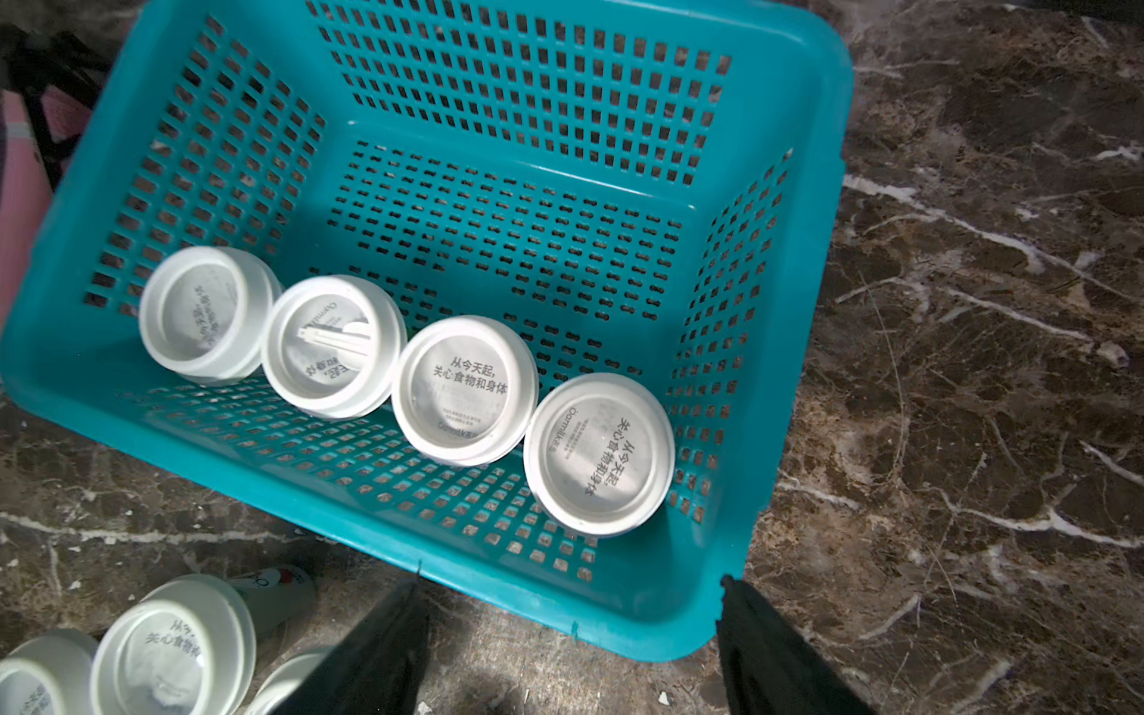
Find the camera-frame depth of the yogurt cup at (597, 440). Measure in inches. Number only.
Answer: 7.4
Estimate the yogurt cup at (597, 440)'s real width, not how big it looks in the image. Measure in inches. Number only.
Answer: 2.7
